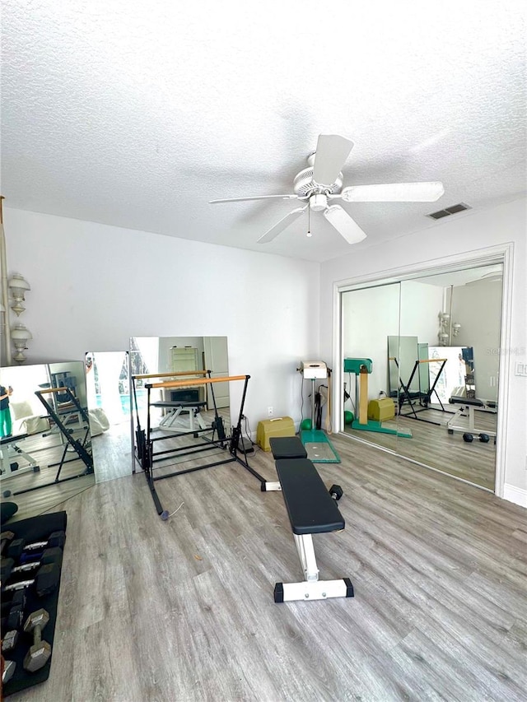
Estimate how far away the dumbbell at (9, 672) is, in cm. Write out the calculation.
Opposite edges: (9, 660), (5, 684)
Actual size: about 10.5 cm
Size in pixels = sqrt((9 - 5)^2 + (684 - 660)^2) = 24 px
Focal length: about 260 px
Depth = focal length * actual size / size in pixels = 260 * 10.5 / 24 = 113.8 cm
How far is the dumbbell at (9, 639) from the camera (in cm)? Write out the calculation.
Opposite edges: (9, 630), (9, 652)
Actual size: about 10.1 cm
Size in pixels = 652 - 630 = 22 px
Depth = focal length * actual size / size in pixels = 260 * 10.1 / 22 = 119.4 cm
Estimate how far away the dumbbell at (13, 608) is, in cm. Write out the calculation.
Opposite edges: (17, 590), (17, 630)
Actual size: about 20.3 cm
Size in pixels = 630 - 590 = 40 px
Depth = focal length * actual size / size in pixels = 260 * 20.3 / 40 = 131.9 cm
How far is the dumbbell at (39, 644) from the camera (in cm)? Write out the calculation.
Opposite edges: (37, 610), (37, 671)
Actual size: about 28.4 cm
Size in pixels = 671 - 610 = 61 px
Depth = focal length * actual size / size in pixels = 260 * 28.4 / 61 = 121.0 cm
